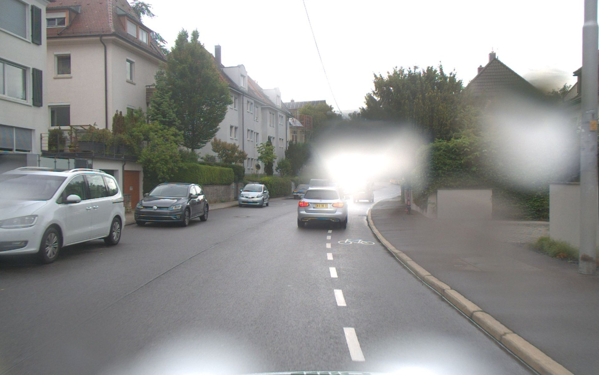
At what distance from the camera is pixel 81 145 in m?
28.0

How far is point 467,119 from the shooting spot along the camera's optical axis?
29.4 meters

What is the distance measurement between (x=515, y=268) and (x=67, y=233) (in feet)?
26.7

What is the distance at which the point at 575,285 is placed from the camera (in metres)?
7.00

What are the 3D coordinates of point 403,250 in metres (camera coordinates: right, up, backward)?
(2.25, -1.42, -11.42)

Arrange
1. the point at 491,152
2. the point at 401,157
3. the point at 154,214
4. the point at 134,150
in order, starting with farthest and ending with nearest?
the point at 401,157 > the point at 134,150 > the point at 491,152 > the point at 154,214

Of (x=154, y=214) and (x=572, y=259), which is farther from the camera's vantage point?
(x=154, y=214)

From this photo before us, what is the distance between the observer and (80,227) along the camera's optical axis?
10.1 m

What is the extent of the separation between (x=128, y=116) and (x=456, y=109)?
66.1 feet

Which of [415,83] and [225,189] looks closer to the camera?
[415,83]

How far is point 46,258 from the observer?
8.90 meters

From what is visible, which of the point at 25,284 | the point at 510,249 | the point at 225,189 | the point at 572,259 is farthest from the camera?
the point at 225,189

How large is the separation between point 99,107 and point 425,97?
1999cm

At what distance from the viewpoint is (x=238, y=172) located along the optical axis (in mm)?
41614

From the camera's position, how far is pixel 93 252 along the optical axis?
10384 mm

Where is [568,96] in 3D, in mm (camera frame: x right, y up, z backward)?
(17143, 5435, -32668)

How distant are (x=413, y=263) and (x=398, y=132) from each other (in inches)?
802

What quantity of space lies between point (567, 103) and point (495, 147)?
1092cm

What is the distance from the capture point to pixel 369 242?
44.3 ft

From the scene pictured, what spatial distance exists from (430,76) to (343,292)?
28.1m

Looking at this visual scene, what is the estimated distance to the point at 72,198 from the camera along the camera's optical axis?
9.68 m

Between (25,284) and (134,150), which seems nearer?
(25,284)

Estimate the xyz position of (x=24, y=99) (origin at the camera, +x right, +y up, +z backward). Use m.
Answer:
(-13.35, 3.84, -23.99)
